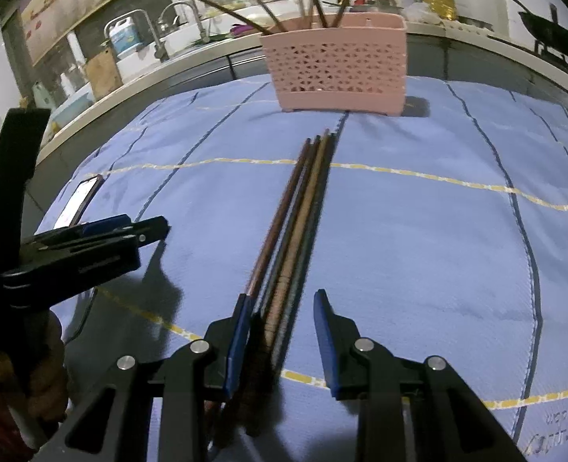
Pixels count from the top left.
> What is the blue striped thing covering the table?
A tablecloth
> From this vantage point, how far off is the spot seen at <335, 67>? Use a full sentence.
As far as I can tell, the spot seen at <335, 67> is 216 millimetres from the camera.
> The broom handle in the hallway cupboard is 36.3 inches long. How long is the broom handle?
36.3 inches
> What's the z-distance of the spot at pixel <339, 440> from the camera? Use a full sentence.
In camera coordinates, the spot at pixel <339, 440> has a depth of 80 millimetres.
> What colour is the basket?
Pink
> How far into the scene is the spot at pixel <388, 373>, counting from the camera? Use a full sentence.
The distance between the camera and the spot at pixel <388, 373> comes out to 61 millimetres.
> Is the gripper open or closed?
Open
